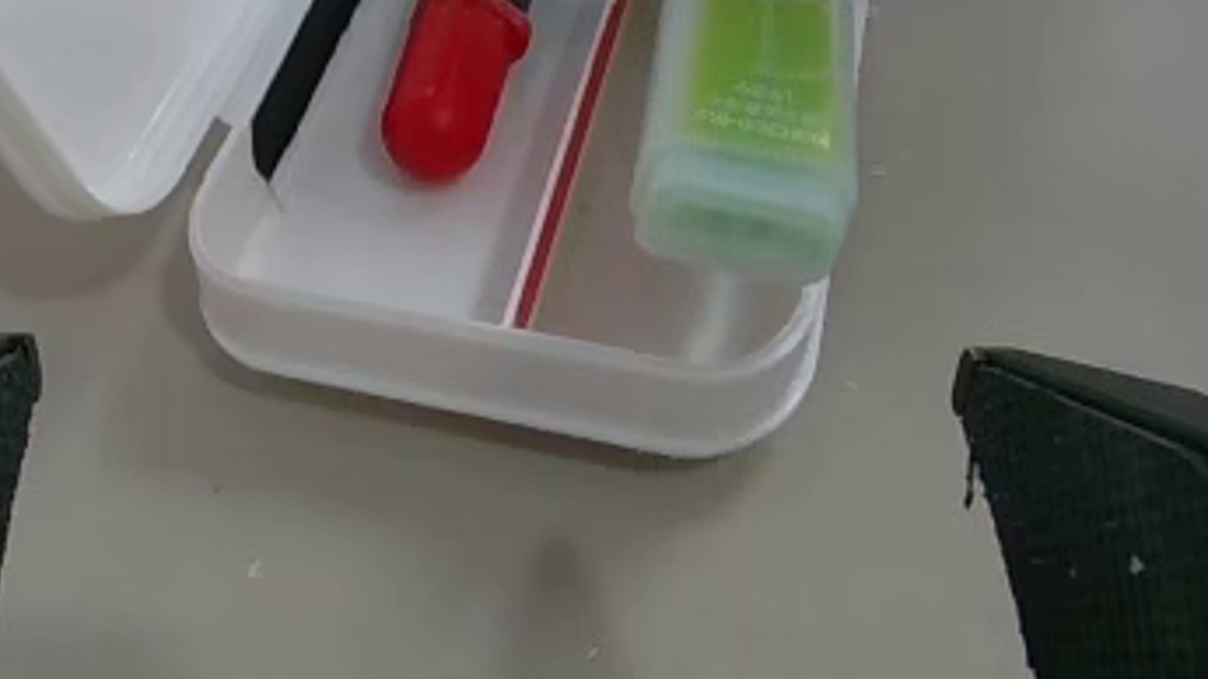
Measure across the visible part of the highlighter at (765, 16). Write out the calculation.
True span ~ 2.5 cm
Edges: (665, 0), (851, 30)
Span in the image = sqrt((851 - 665)**2 + (30 - 0)**2) = 188 px
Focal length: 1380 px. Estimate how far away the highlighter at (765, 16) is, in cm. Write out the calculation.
Depth = focal length * true span / span in the image = 1380 * 2.5 / 188 = 18.4 cm
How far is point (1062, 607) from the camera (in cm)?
8.7
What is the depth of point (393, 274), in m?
0.187
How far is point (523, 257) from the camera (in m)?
0.186
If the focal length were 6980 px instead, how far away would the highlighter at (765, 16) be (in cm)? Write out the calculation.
Depth = focal length * true span / span in the image = 6980 * 2.5 / 188 = 92.8 cm
